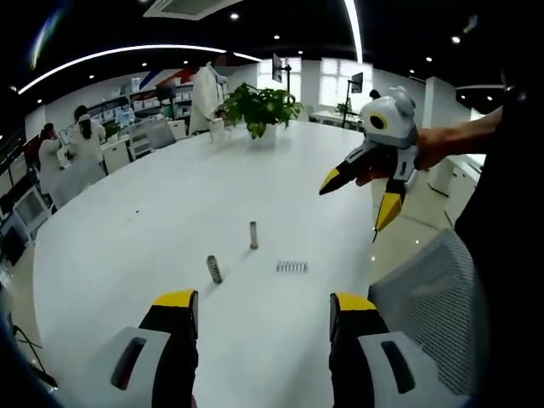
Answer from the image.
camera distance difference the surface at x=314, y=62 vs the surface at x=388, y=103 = 376.1 cm
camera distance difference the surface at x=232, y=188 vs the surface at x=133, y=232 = 16.5 cm
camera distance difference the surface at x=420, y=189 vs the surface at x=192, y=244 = 197.4 cm
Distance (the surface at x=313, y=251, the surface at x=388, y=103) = 27.9 cm
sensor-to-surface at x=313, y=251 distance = 32.5 cm
